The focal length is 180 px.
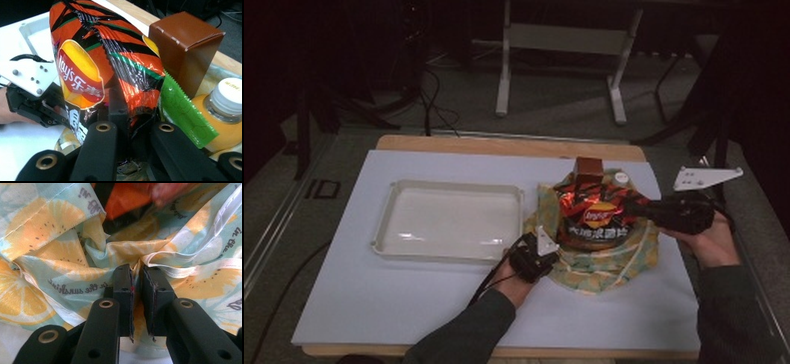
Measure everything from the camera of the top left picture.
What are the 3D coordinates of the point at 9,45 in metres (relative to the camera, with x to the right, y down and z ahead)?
(-0.327, -0.132, 0.487)

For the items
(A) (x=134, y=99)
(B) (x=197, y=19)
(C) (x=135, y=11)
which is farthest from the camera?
(C) (x=135, y=11)

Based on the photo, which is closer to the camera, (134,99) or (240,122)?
(134,99)

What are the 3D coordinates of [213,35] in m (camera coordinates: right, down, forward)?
(0.089, -0.053, 0.177)

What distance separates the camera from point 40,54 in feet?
1.504

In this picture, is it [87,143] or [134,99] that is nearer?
[87,143]

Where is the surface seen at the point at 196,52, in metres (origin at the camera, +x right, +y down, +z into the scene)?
(0.073, -0.037, 0.177)

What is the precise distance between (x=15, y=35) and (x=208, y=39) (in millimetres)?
547

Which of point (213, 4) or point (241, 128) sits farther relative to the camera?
point (213, 4)

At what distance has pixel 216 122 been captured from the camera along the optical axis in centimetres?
17.2

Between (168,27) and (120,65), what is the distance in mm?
122

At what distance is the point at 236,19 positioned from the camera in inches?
66.87

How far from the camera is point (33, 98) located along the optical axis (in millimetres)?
244

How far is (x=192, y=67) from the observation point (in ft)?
0.628

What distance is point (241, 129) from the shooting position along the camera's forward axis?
0.573 feet

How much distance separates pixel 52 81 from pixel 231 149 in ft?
0.728

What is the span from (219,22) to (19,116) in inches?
74.50

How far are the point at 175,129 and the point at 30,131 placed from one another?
31.2 cm

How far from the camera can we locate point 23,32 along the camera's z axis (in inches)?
19.23

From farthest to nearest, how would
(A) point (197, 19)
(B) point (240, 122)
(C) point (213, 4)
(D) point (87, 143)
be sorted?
(C) point (213, 4) → (A) point (197, 19) → (B) point (240, 122) → (D) point (87, 143)

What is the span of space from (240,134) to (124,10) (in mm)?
573

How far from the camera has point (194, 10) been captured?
1.555m

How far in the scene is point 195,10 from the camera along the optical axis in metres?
1.548
